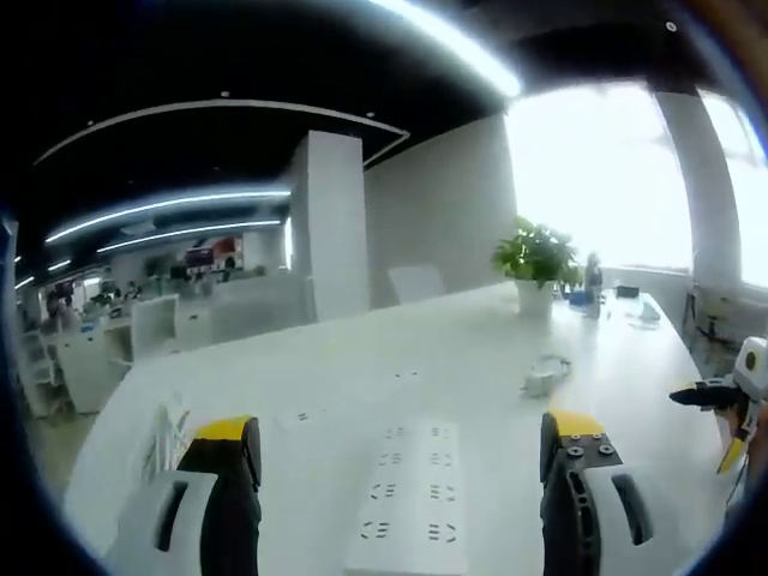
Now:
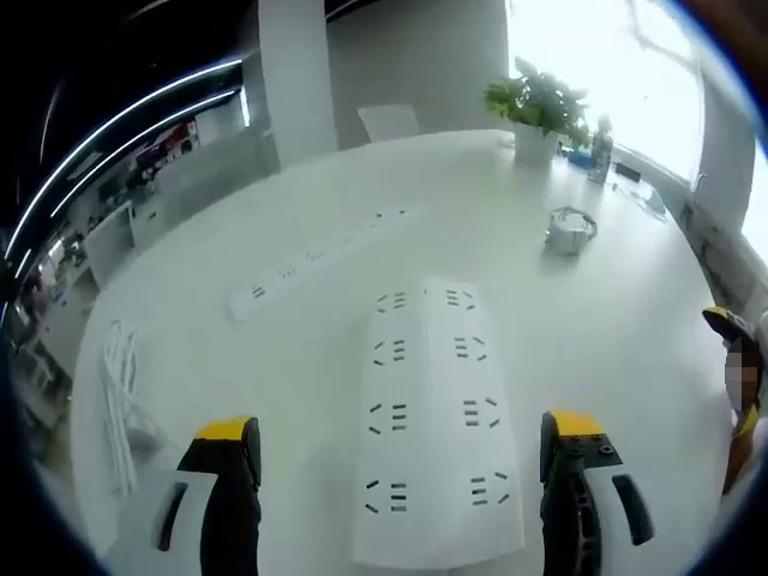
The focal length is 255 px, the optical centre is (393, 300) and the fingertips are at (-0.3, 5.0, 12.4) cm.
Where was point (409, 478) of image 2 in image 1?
[391, 520]
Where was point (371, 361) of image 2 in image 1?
[377, 464]
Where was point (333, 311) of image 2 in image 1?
[354, 436]
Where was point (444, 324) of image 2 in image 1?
[427, 446]
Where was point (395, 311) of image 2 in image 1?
[397, 437]
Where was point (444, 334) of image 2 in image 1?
[425, 451]
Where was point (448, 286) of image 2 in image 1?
[435, 424]
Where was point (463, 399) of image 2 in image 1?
[431, 484]
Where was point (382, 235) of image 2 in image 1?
[396, 389]
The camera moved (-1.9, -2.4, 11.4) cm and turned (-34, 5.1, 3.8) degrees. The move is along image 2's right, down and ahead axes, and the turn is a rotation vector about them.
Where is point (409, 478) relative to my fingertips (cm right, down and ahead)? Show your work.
In image 1: (391, 520)
Lens distortion: too large to triangulate
Depth ≈ 10.4 cm
Right of the camera ≈ 0.8 cm
Down from the camera ≈ 8.8 cm
From the fingertips = (right, down, depth) - fingertips = (0.8, 8.8, 10.4) - (-0.3, 5.0, 12.4) = (1.1, 3.8, -2.0) cm
Between the fingers? no
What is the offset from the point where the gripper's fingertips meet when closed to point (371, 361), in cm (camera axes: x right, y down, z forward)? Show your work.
In image 1: (377, 464)
Lens distortion: too large to triangulate
Depth ≈ 16.7 cm
Right of the camera = (x - centre x) * depth / focal length = (371 - 393) * 16.7 / 255 = -1.4 cm
Down from the camera = (y - centre y) * depth / focal length = (361 - 300) * 16.7 / 255 = 4.0 cm
From the fingertips = (right, down, depth) - fingertips = (-1.4, 4.0, 16.7) - (-0.3, 5.0, 12.4) = (-1.1, -1.0, 4.3) cm
Between the fingers? no
